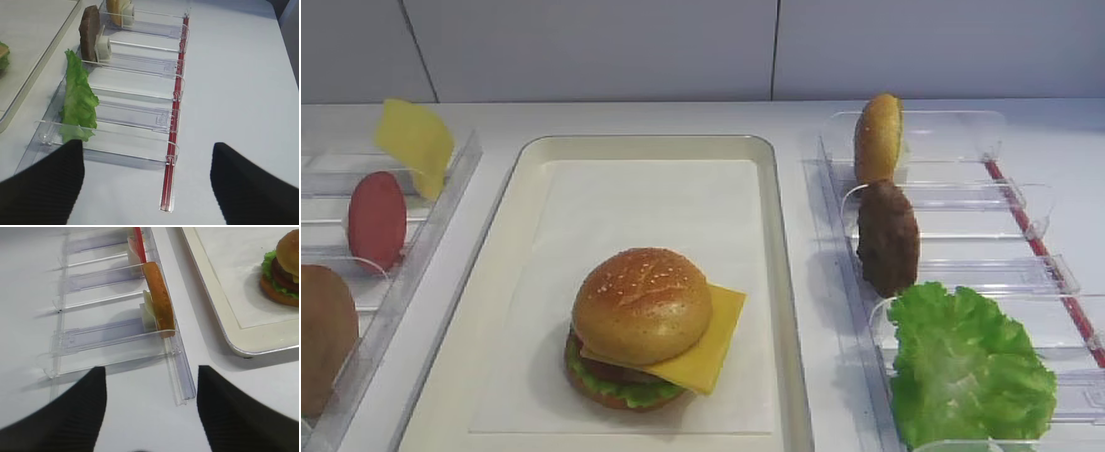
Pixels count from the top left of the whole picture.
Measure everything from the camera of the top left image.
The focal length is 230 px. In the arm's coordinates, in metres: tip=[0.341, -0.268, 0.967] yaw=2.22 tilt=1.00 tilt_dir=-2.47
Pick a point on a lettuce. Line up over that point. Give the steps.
Lettuce: at (79, 99)
Where the gripper would land: (153, 214)
Gap right in the image ≈ -0.085 m
Gap up in the image ≈ 0.110 m
Image right, in the arm's axes = (cos(yaw), sin(yaw)) = (cos(2.22), sin(2.22)) = (-0.605, 0.797)
Image up, in the arm's axes = (-sin(yaw), cos(yaw)) = (-0.797, -0.605)
Move = gap right × image right + gap up × image up = -0.085 × (-0.605, 0.797) + 0.110 × (-0.797, -0.605) = (-0.036, -0.134) m
New position = tip + move = (0.341, -0.268) + (-0.036, -0.134) = (0.305, -0.402) m
Length of the move = √((-0.036)² + (-0.134)²) = 0.139 m
Lined up before moving (within 0.02 m)? 0.139 ≥ 0.02, so no
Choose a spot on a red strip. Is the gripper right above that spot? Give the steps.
Red strip: at (175, 117)
Where the gripper would land: (153, 214)
Gap right in the image ≈ 0.033 m
Gap up in the image ≈ 0.134 m
Image right, in the arm's axes = (cos(yaw), sin(yaw)) = (cos(2.22), sin(2.22)) = (-0.605, 0.797)
Image up, in the arm's axes = (-sin(yaw), cos(yaw)) = (-0.797, -0.605)
Move = gap right × image right + gap up × image up = 0.033 × (-0.605, 0.797) + 0.134 × (-0.797, -0.605) = (-0.127, -0.055) m
New position = tip + move = (0.341, -0.268) + (-0.127, -0.055) = (0.214, -0.323) m
Length of the move = √((-0.127)² + (-0.055)²) = 0.138 m
Lined up (within 0.02 m)? 0.138 ≥ 0.02, so no
